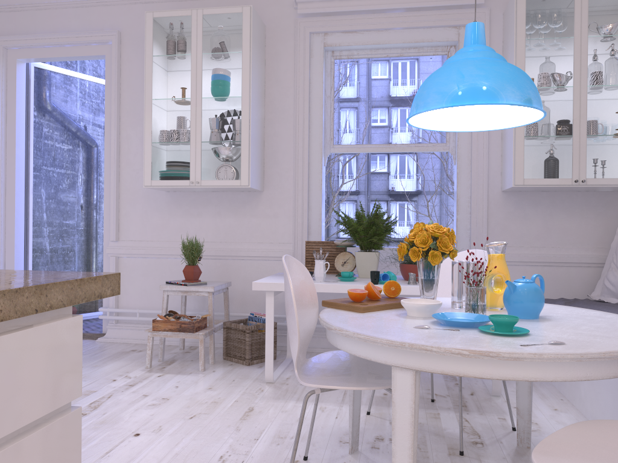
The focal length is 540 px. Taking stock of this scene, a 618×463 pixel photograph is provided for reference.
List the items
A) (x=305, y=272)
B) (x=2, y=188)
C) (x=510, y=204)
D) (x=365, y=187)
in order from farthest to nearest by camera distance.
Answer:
(x=365, y=187), (x=2, y=188), (x=510, y=204), (x=305, y=272)

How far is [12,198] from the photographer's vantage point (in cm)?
464

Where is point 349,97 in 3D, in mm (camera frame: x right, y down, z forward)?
(324, -1069, 4262)

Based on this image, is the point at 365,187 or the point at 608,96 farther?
the point at 365,187

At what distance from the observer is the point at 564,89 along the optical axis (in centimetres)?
349

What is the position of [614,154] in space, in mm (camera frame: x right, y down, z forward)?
(1963, -499, 3444)

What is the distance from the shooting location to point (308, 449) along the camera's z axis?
2161mm

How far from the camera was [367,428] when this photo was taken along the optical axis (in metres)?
2.53

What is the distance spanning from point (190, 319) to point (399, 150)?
203cm

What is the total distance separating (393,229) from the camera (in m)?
3.52

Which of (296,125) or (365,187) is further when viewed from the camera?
(365,187)

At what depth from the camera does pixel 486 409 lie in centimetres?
282

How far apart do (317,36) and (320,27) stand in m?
0.07

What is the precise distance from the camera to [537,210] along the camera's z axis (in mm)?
3892

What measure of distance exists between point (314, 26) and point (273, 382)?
8.80 ft

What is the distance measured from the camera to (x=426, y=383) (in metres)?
3.27

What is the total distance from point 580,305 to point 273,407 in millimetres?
1976

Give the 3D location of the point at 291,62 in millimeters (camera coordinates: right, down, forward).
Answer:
(-135, -1321, 4190)

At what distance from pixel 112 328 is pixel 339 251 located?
2049mm

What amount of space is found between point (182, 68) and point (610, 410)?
3.39 meters

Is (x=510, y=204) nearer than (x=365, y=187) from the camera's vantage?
Yes

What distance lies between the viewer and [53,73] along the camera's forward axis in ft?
16.4

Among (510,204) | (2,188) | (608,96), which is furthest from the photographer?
(2,188)
